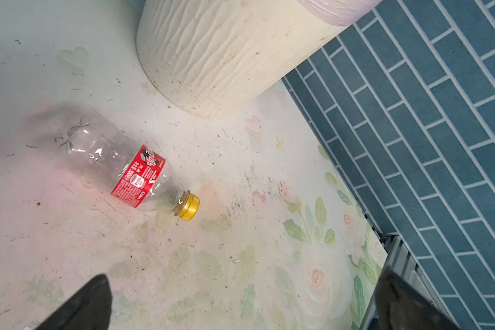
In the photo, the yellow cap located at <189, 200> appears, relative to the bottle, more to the right.
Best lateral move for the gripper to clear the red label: right.
